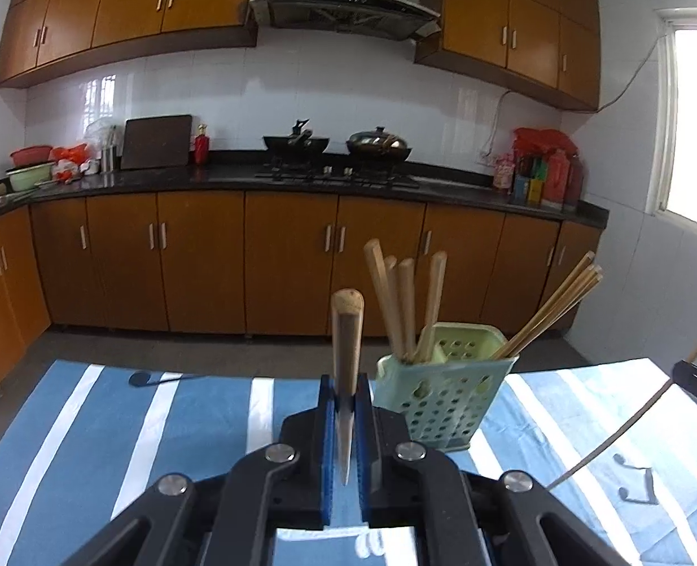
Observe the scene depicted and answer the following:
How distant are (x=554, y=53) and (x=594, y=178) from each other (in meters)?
0.790

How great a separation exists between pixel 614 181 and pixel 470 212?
40.36 inches

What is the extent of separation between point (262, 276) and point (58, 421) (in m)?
1.181

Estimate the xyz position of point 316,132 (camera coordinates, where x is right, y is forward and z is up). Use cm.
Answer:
(-17.0, 177.5, 82.9)

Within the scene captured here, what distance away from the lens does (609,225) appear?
1572mm

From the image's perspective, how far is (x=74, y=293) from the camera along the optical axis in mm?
1327

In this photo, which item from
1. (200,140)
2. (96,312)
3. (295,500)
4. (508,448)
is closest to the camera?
(295,500)

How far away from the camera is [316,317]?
62.51 inches

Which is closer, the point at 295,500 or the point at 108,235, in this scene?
the point at 295,500

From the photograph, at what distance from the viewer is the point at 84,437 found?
0.292 metres

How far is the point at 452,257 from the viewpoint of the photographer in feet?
5.122

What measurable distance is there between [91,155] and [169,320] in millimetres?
1132

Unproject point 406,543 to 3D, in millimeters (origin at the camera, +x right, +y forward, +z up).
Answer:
(55, 253, -241)

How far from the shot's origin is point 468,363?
303mm

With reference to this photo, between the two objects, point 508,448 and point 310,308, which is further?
point 310,308

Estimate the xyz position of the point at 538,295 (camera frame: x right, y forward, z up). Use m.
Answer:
(1.059, 1.727, -0.061)

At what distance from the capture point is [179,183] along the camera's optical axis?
125.7 cm

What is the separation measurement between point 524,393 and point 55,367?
739mm

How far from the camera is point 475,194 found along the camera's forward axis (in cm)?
166.4

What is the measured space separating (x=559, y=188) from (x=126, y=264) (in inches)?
89.70

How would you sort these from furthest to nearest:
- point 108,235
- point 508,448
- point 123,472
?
point 108,235 → point 508,448 → point 123,472

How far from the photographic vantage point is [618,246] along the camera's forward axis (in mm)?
1508

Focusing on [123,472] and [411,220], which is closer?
[123,472]
